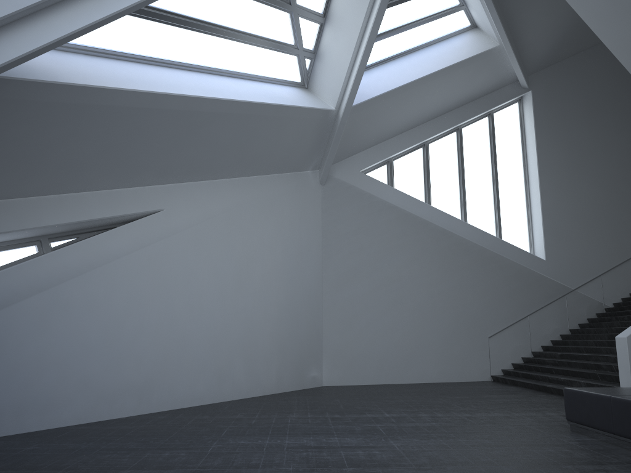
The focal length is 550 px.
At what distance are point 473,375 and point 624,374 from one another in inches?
263

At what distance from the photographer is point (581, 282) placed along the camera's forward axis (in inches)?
703

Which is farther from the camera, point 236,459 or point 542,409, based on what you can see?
point 542,409

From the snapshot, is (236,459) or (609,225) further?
(609,225)

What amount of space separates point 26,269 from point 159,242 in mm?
2528

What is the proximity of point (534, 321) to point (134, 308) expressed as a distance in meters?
12.7

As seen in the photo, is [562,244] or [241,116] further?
[562,244]

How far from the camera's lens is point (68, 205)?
868cm

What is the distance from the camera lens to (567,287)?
1766cm

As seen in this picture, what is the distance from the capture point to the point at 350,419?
28.3 ft

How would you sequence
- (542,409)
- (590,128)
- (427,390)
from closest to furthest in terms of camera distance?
(542,409) → (427,390) → (590,128)

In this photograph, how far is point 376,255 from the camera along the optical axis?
51.7ft

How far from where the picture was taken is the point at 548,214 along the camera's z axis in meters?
17.9

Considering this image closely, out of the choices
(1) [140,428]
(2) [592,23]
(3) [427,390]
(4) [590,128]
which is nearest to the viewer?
(1) [140,428]

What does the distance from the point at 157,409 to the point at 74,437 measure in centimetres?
251

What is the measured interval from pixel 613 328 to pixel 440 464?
38.3 feet

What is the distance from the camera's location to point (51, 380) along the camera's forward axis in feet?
25.8

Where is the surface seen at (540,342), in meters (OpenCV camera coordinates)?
(6.97, 3.28, 16.96)

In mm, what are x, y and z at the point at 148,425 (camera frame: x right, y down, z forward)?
(-2473, 2792, 8078)

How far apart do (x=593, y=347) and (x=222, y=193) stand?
33.0ft

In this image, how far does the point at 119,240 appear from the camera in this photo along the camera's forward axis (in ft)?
30.3

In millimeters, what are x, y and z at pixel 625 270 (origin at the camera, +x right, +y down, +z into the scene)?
(10515, 1159, 18520)

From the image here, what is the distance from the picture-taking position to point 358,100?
47.4 feet
